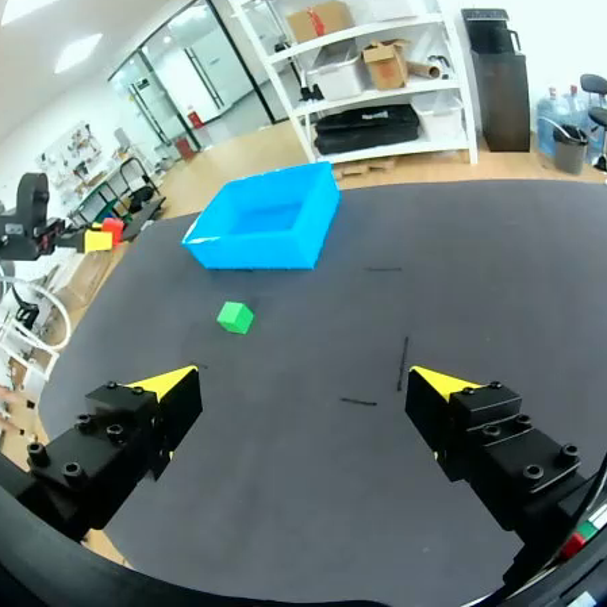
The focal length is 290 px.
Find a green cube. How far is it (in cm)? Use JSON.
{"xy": [237, 317], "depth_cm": 34.6}
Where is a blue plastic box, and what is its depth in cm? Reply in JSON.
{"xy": [266, 221], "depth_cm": 51.0}
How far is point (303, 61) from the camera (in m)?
1.70
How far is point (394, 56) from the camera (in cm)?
113.9
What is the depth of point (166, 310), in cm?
45.9
